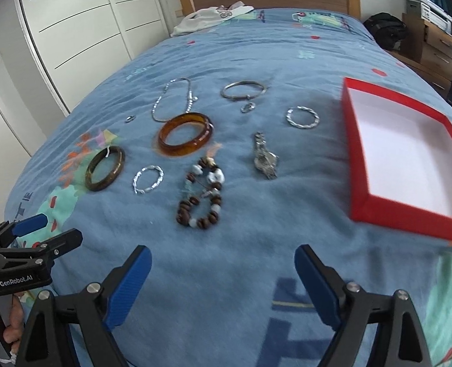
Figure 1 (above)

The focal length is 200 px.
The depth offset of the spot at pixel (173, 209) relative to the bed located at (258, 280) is 5 centimetres.
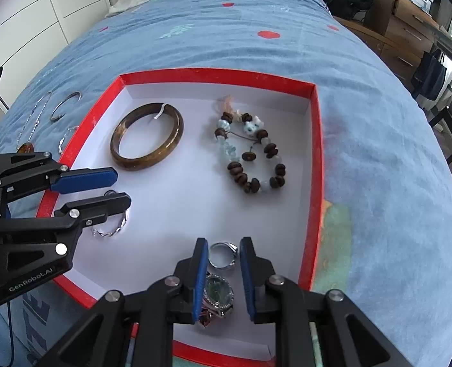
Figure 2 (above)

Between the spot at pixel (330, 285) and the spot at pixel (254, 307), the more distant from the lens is the spot at pixel (330, 285).
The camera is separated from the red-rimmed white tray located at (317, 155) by 11 centimetres.
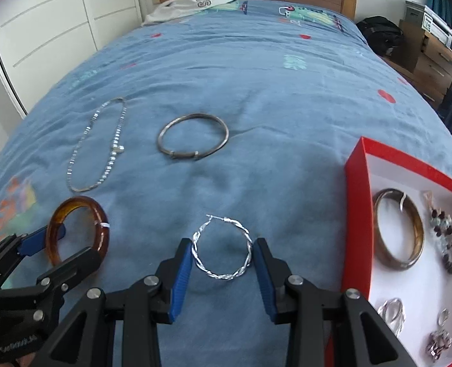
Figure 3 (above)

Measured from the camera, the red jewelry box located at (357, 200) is 12 centimetres away.
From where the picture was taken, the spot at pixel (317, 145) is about 17 centimetres away.
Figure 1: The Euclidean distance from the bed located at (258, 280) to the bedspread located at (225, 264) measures 3 centimetres.
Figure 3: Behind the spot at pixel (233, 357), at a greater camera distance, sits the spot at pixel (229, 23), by 50 centimetres.
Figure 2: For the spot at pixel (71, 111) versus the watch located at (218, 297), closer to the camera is the watch located at (218, 297).
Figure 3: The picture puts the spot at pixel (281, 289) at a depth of 7 centimetres.
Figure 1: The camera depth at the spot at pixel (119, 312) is 6 centimetres.
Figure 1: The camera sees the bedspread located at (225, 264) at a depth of 14 centimetres.
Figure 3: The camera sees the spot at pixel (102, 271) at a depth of 12 centimetres.
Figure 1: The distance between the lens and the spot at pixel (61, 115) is 79 centimetres.
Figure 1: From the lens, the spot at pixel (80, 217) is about 20 centimetres away.
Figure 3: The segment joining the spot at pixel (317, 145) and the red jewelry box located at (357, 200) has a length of 7 centimetres.
